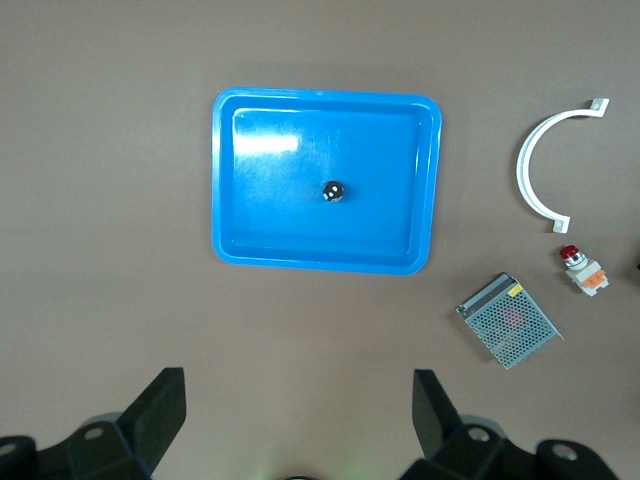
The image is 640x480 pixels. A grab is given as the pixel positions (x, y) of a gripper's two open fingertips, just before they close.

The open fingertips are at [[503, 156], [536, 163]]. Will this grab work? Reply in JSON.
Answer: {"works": true}

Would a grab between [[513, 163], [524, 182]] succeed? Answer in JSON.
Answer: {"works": false, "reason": "finger_hits_object"}

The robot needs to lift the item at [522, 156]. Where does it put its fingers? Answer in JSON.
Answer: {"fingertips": [[510, 155], [531, 159]]}

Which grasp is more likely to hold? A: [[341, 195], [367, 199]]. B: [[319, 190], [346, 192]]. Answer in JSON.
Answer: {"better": "B", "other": "finger_hits_object"}

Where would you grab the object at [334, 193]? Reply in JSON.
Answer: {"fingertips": [[318, 183], [347, 198]]}

